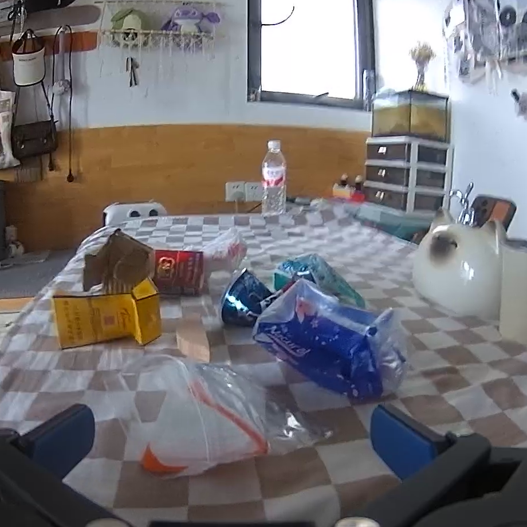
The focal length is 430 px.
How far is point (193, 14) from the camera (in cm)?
154.9
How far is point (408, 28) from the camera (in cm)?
152.5
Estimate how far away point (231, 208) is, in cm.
189.1
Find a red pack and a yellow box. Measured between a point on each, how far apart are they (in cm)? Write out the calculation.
Red pack: pixel (177, 270), depth: about 53.1 cm
Yellow box: pixel (85, 319), depth: about 37.0 cm
Difference across the image: about 8.4 cm
Depth difference = 53.1 - 37.0 = 16.1 cm
Distance = sqrt(difference across the image^2 + depth difference^2) = sqrt(8.4^2 + 16.1^2) = 18.2 cm
